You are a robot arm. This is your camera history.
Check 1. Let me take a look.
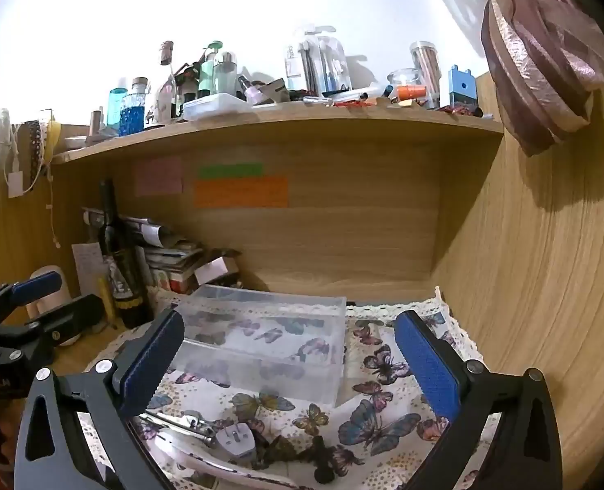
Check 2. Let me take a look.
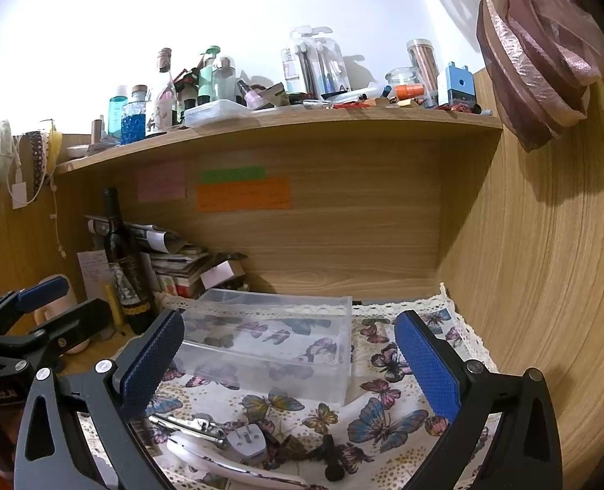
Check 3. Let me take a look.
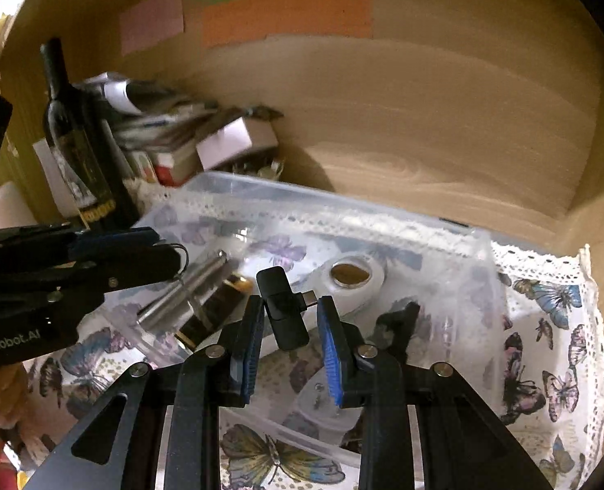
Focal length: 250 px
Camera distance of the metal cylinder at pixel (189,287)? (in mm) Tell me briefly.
About 212 mm from the camera.
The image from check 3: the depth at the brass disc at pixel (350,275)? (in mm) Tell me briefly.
Approximately 177 mm.
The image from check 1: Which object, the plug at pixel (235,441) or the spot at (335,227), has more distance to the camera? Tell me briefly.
The spot at (335,227), by depth.
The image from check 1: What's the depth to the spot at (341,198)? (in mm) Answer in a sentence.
I'd estimate 490 mm.
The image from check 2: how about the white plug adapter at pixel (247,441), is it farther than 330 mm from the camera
Nope.
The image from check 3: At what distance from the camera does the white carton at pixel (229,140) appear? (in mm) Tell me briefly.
246 mm or so.
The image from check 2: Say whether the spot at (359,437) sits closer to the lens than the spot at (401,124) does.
Yep.
